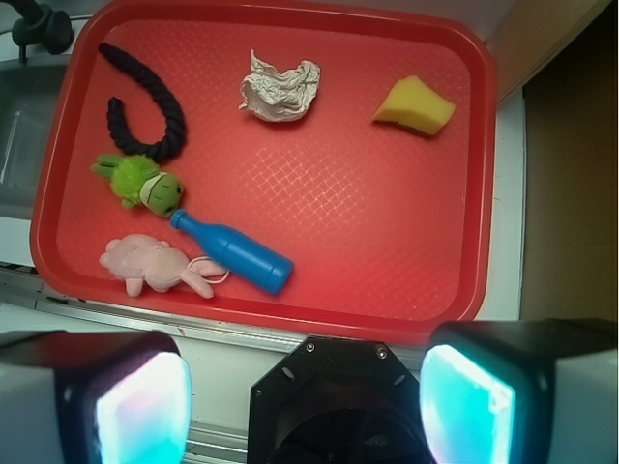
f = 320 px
Roughly how far is the surface at (51,81) from the surface at (264,145) in the actual scene?

0.254 metres

Roughly how far is the surface at (425,258) from the surface at (592,104) in the actual scene?

0.173 metres

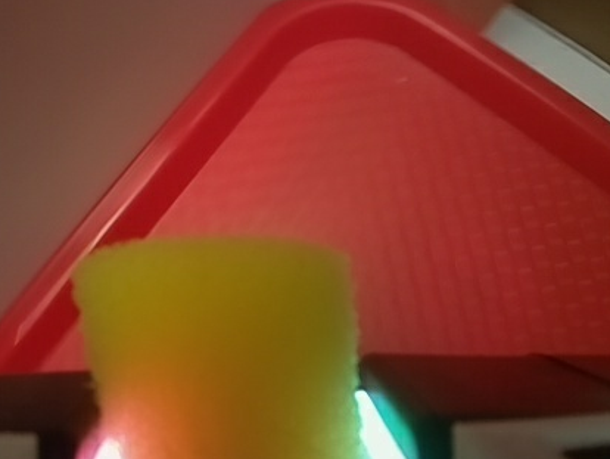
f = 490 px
Roughly how far is the surface at (392,174) from the surface at (354,2) in the actual scene?

0.077 metres

Roughly how far is the surface at (249,31) from the surface at (361,120) in the actual scene?

0.061 metres

